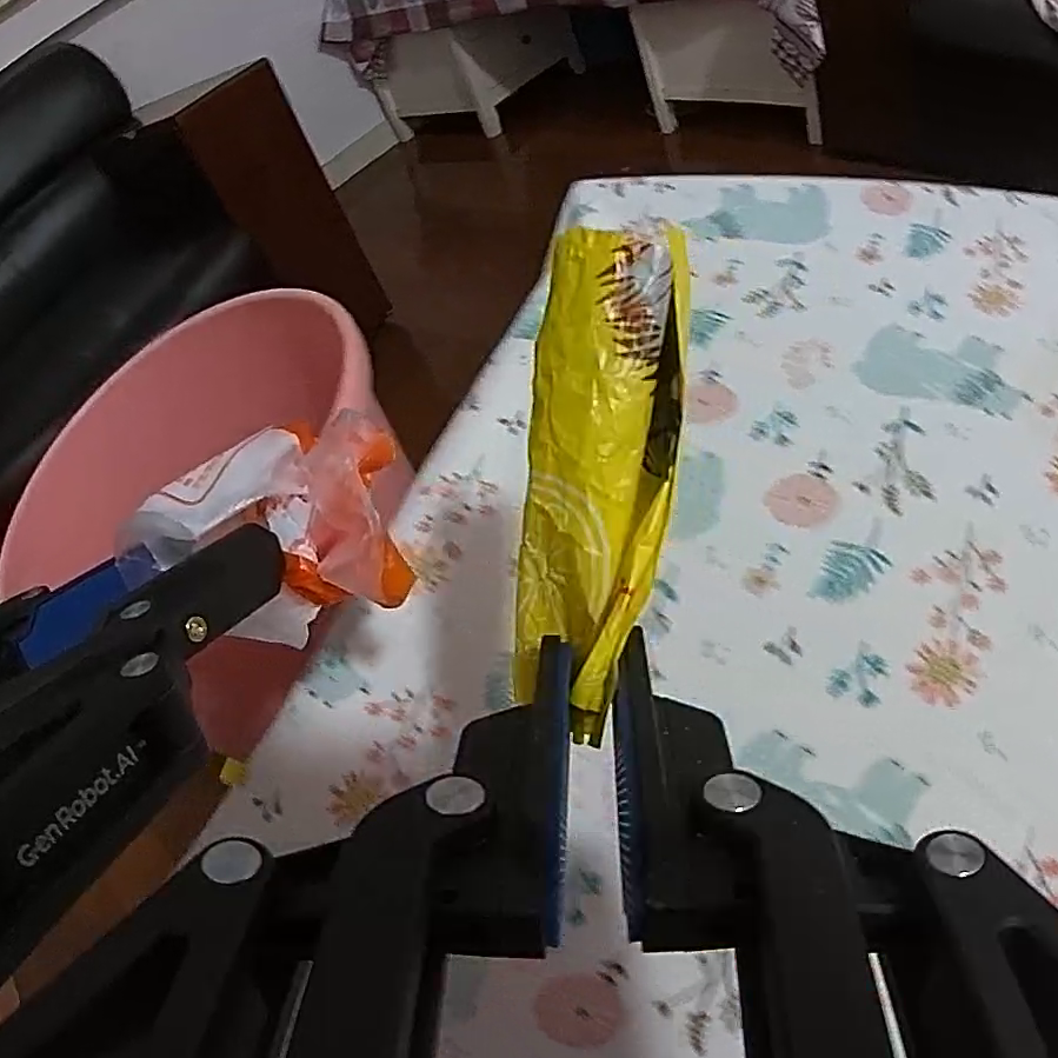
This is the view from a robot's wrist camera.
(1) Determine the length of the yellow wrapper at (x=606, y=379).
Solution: Around 0.089 m long.
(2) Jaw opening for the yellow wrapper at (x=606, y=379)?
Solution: Approximately 0.025 m.
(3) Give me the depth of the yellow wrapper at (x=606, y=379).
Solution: 0.121 m.
